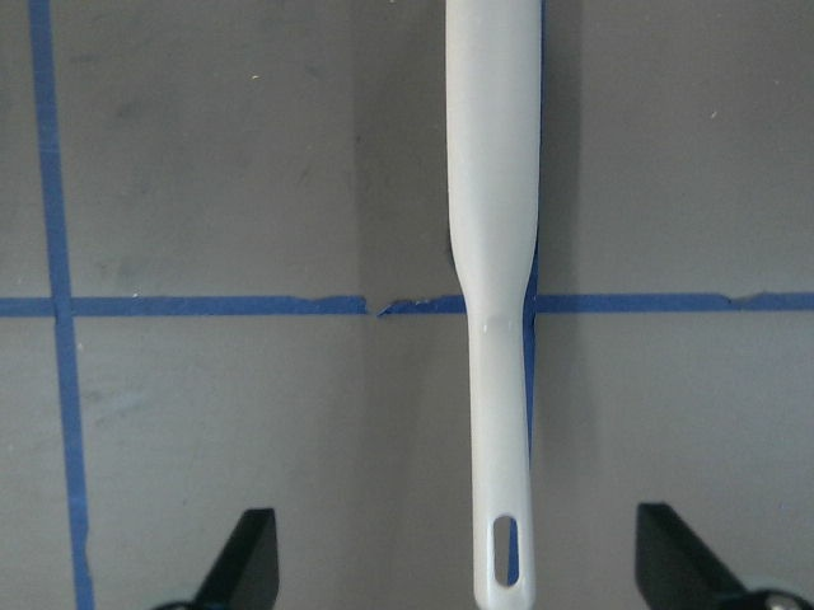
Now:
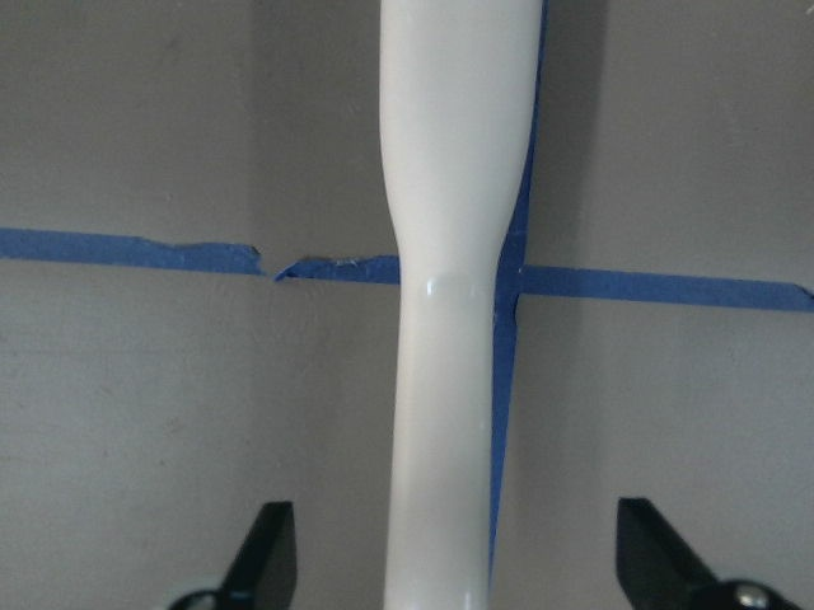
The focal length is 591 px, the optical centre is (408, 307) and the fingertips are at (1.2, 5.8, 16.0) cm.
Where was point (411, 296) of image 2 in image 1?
[474, 333]
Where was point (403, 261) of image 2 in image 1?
[468, 309]
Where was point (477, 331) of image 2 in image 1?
[512, 351]
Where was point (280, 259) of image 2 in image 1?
[380, 303]
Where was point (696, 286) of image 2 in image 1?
[652, 300]
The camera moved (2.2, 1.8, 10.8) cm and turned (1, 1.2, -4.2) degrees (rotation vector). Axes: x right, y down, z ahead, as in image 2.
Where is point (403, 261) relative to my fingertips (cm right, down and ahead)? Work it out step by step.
Same point in image 1: (468, 309)
Lens distortion: small
Corrected for the turn = (468, 309) rotated by (-1, -1.2, 4.2) degrees = (455, 323)
Shift in y = 323 − 261 = 62 px
Pixels from centre = 323 − 307 = 16 px
Depth = (focal length × move down − pixels from centre × move ahead) / shift = (591 × 1.8 − 16 × 10.8) / 62 = (1063.8 − 172.8) / 62 = 891 / 62 = 14.4 cm
Right of the camera = (x − centre x) × depth / focal length = (403 − 408) × 14.4 / 591 = -0.1 cm
Down from the camera = (y − centre y) × depth / focal length = (261 − 307) × 14.4 / 591 = -1.1 cm
From the fingertips = (right, down, depth) − fingertips = (-0.1, -1.1, 14.4) − (1.2, 5.8, 16.0) = (-1.3, -6.9, -1.6) cm
Between the fingers? no
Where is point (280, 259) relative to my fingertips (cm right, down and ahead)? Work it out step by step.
Same point in image 1: (380, 303)
Lens distortion: small
Corrected for the turn = (380, 303) rotated by (-1, -1.2, 4.2) degrees = (368, 311)
Shift in x = 368 − 280 = 88 px
Pixels from centre = 368 − 408 = -40 px
Depth = (focal length × move right − pixels from centre × move ahead) / shift = (591 × 2.2 − (-40) × 10.8) / 88 = (1300.2 − (-432)) / 88 = 1732.2 / 88 = 19.7 cm
Right of the camera = (x − centre x) × depth / focal length = (280 − 408) × 19.7 / 591 = -4.3 cm
Down from the camera = (y − centre y) × depth / focal length = (259 − 307) × 19.7 / 591 = -1.6 cm
From the fingertips = (right, down, depth) − fingertips = (-4.3, -1.6, 19.7) − (1.2, 5.8, 16.0) = (-5.5, -7.4, 3.7) cm
Between the fingers? no
